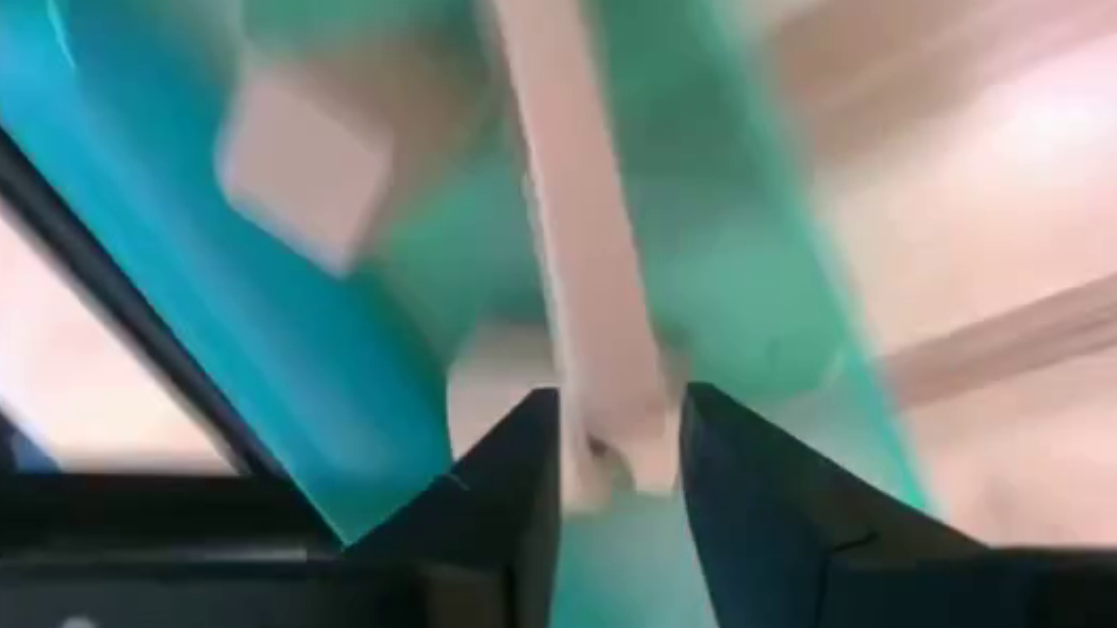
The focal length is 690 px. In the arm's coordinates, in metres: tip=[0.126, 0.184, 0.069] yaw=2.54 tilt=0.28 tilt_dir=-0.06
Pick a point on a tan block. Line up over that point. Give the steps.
Tan block: pixel (576, 275)
Where the gripper would land: (665, 226)
Error right in the image ≈ -0.010 m
Error up in the image ≈ 0.018 m (measured in the arm's xy plane; from this camera angle, the point appears below the landing spot)
Image right, in the arm's axes = (cos(yaw), sin(yaw)) = (cos(2.54), sin(2.54)) = (-0.824, 0.566)
Image up, in the arm's axes = (-sin(yaw), cos(yaw)) = (-0.566, -0.824)
Move = error right × image right + error up × image up = -0.010 × (-0.824, 0.566) + 0.018 × (-0.566, -0.824) = (-0.002, -0.020) m
New position = tip + move = (0.126, 0.184) + (-0.002, -0.020) = (0.124, 0.164) m
Distance to move = √((-0.002)² + (-0.020)²) = 0.02010 m
Lined up before the move (within 0.02 m)? 0.02010 ≥ 0.02, so no
